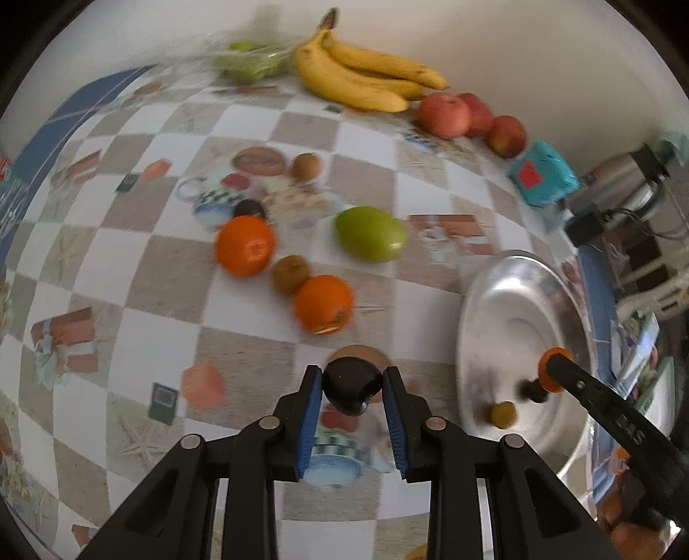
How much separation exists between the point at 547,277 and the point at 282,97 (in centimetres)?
37.9

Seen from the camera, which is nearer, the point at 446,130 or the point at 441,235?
the point at 441,235

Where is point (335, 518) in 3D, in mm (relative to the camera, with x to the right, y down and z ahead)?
(-9, 146, 135)

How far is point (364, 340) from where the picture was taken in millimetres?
184

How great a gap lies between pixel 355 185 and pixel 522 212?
25.5 centimetres

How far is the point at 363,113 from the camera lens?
271 mm

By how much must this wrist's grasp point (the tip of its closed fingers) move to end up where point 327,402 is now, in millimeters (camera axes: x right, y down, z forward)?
(-14, 29, 32)

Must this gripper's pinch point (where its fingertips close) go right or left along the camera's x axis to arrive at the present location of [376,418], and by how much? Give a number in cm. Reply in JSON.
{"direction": "right", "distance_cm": 1.9}

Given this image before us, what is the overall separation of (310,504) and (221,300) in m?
0.150

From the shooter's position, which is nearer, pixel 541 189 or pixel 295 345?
pixel 295 345

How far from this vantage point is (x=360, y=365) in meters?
0.121

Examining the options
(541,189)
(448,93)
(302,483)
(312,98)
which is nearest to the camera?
(302,483)

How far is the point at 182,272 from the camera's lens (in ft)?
0.529

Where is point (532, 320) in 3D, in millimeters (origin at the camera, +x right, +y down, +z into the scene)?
(202, 19, 240)

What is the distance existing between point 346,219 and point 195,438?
16.2cm

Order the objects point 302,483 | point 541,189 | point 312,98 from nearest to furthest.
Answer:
point 302,483 < point 312,98 < point 541,189

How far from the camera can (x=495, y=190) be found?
29.5 cm

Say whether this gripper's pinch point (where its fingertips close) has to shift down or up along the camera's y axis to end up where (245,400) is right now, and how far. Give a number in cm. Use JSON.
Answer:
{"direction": "down", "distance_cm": 2.6}

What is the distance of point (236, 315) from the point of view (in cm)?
16.4

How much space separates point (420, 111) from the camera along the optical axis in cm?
27.8

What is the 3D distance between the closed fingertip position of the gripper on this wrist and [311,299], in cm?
4.6

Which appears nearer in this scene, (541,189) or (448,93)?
(541,189)

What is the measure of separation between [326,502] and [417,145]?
0.364 m

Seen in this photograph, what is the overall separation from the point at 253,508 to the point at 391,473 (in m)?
0.145

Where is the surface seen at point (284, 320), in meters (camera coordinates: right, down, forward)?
(-0.043, 0.011, 0.172)

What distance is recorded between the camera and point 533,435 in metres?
0.198

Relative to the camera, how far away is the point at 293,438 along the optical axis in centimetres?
7.0
